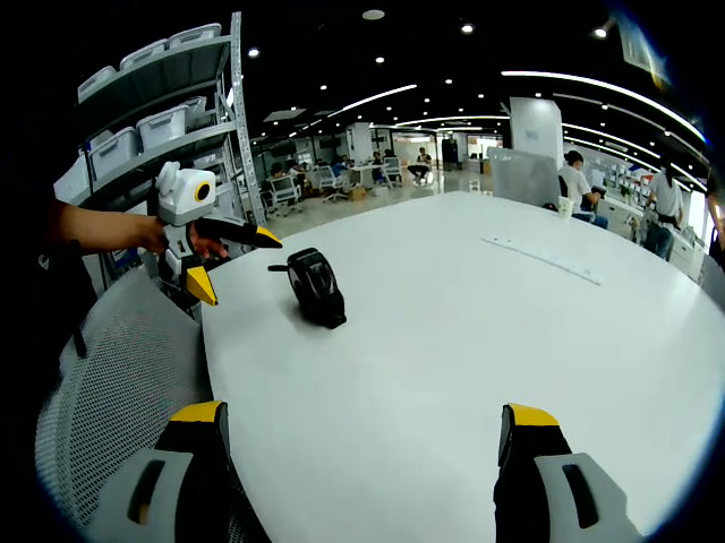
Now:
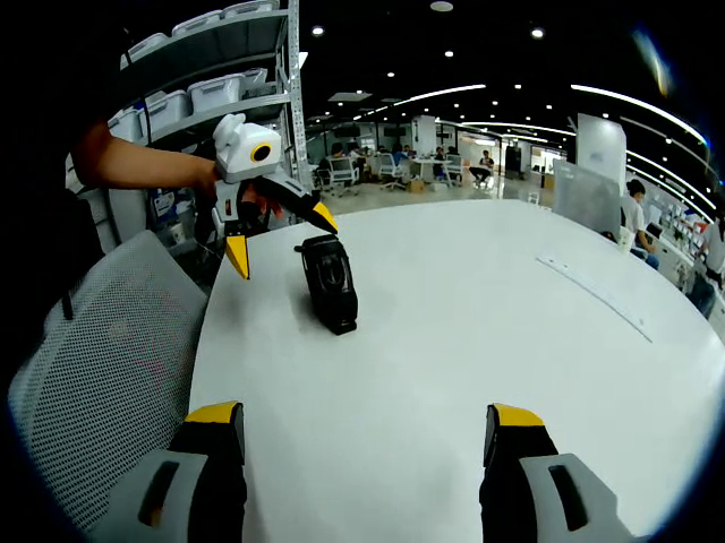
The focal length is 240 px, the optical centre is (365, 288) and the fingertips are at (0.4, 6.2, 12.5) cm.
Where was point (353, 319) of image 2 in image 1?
[343, 313]
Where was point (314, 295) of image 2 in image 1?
[303, 302]
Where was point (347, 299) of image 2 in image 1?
[334, 298]
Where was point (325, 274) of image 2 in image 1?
[316, 280]
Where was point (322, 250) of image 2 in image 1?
[307, 261]
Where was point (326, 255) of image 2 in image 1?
[314, 264]
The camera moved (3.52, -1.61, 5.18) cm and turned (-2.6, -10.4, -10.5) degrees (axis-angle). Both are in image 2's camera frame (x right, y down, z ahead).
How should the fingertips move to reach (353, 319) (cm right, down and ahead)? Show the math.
Same point in image 1: (343, 313)
Lens distortion: small
Corrected for the turn = (343, 313) rotated by (2.6, 10.4, 10.5) degrees = (383, 302)
Shift in x = 383 - 353 = 30 px
Pixels from centre = 383 - 365 = 18 px
Depth = (focal length · move right - pixels from centre · move ahead) / shift = (240 · 3.52 - 18 · 5.18) / 30 = (844.8 - 93.24) / 30 = 751.56 / 30 = 25.1 cm
Right of the camera = (x - centre x) · depth / focal length = (353 - 365) · 25.1 / 240 = -1.3 cm
Down from the camera = (y - centre y) · depth / focal length = (319 - 288) · 25.1 / 240 = 3.2 cm
From the fingertips = (right, down, depth) - fingertips = (-1.3, 3.2, 25.1) - (0.4, 6.2, 12.5) = (-1.7, -3.0, 12.6) cm
Would the fingertips close on that exact spot? no
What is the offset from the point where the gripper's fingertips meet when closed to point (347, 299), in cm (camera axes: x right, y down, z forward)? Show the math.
Same point in image 1: (334, 298)
Lens distortion: small
Corrected for the turn = (334, 298) rotated by (2.6, 10.4, 10.5) degrees = (377, 285)
Shift in x = 377 - 347 = 30 px
Pixels from centre = 377 - 365 = 12 px
Depth = (focal length · move right - pixels from centre · move ahead) / shift = (240 · 3.52 - 12 · 5.18) / 30 = (844.8 - 62.16) / 30 = 782.64 / 30 = 26.1 cm
Right of the camera = (x - centre x) · depth / focal length = (347 - 365) · 26.1 / 240 = -2.0 cm
Down from the camera = (y - centre y) · depth / focal length = (299 - 288) · 26.1 / 240 = 1.2 cm
From the fingertips = (right, down, depth) - fingertips = (-2.0, 1.2, 26.1) - (0.4, 6.2, 12.5) = (-2.4, -5.0, 13.6) cm
Would the fingertips close on that exact spot? no
